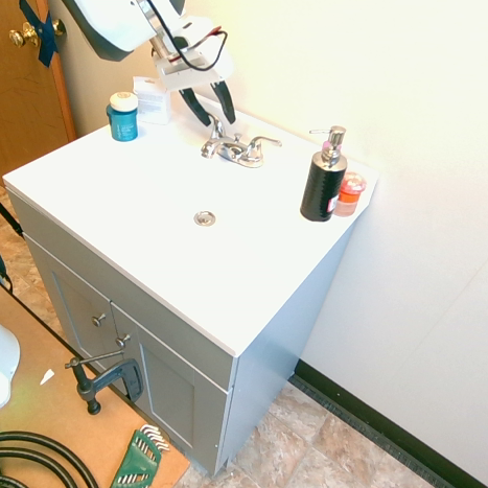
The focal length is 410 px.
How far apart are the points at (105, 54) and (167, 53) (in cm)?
13.6
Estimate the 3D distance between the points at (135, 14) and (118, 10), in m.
0.026
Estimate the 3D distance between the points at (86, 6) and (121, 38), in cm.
7.5
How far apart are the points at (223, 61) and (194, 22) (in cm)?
8.8
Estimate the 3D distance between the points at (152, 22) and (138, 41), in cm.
4.1
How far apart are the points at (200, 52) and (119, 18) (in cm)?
15.4
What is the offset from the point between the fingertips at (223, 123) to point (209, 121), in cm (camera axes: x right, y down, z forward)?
-3.0, -1.2, 2.7
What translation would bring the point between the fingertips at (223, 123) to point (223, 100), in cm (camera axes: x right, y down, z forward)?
-0.2, -2.6, -7.3
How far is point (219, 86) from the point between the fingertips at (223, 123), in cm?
10.4
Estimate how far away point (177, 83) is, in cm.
87.0
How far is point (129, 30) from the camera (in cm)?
67.5
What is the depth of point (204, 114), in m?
0.912
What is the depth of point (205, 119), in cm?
91.6
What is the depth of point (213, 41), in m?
0.749
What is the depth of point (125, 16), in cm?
66.1
